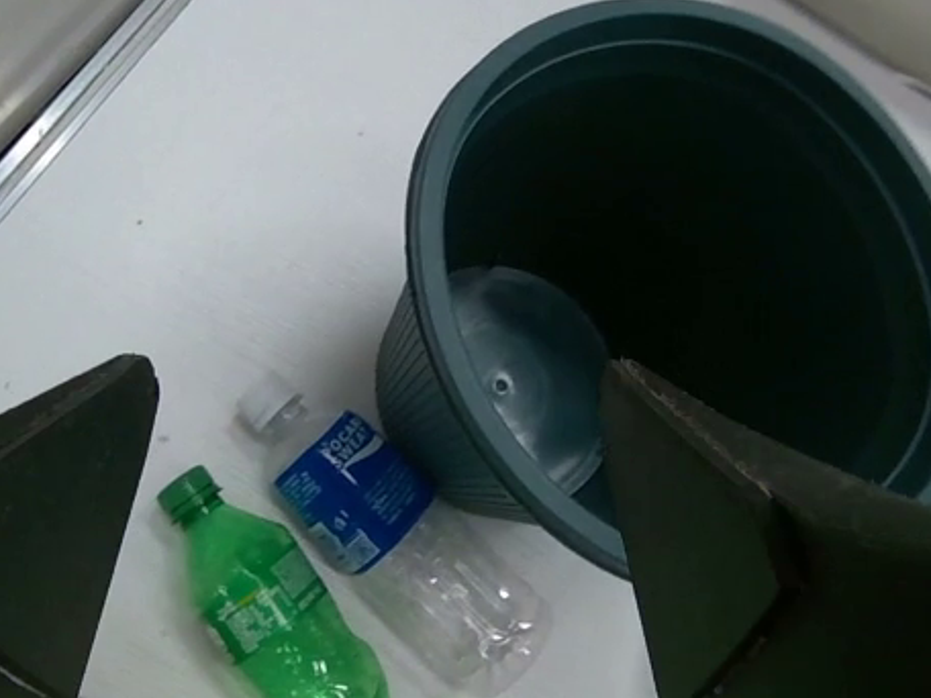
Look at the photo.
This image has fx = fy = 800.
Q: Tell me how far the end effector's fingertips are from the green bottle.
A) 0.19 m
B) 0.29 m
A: B
